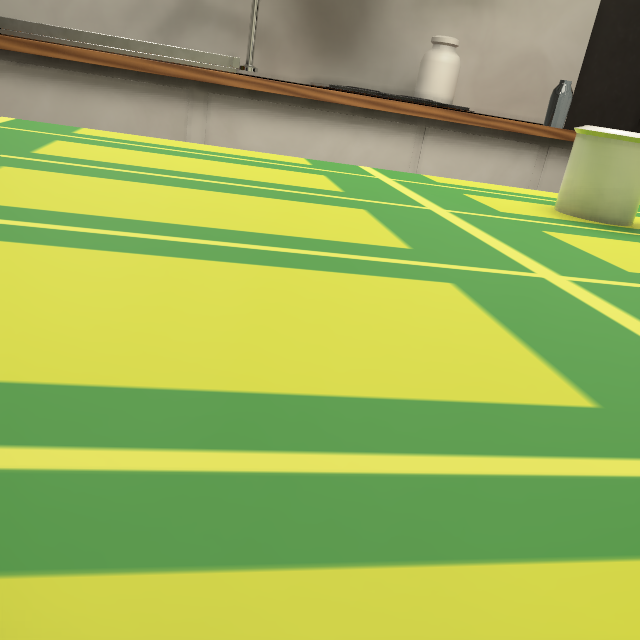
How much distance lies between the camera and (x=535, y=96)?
336.9 centimetres

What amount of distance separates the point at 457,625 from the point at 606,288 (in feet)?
1.051

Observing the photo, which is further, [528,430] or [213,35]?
[213,35]

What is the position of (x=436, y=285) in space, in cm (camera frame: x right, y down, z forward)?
(6.5, -1.9, 32.3)

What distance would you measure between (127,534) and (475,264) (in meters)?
0.310

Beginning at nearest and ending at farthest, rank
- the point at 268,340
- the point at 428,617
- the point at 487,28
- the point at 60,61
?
the point at 428,617 → the point at 268,340 → the point at 60,61 → the point at 487,28

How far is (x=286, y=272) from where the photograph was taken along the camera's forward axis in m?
0.303

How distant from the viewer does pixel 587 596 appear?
123 millimetres

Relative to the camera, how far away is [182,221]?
0.369m

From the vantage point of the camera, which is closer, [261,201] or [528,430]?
[528,430]

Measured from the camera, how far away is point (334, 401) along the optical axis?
184 mm

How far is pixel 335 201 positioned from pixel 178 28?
2826 millimetres

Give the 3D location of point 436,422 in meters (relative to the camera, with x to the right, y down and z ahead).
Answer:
(0.036, 0.032, 0.181)

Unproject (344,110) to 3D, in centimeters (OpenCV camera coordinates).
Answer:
(11.2, -95.3, 265.2)

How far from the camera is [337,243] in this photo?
1.241 feet

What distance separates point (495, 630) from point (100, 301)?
0.181m

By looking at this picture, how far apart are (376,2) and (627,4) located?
149.8cm

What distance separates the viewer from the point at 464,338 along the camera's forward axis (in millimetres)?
253

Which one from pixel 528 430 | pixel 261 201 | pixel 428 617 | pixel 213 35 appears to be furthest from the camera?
pixel 213 35

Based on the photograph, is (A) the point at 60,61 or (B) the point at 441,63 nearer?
(A) the point at 60,61

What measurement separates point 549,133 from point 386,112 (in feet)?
2.645

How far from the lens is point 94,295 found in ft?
0.768

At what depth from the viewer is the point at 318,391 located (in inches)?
7.41
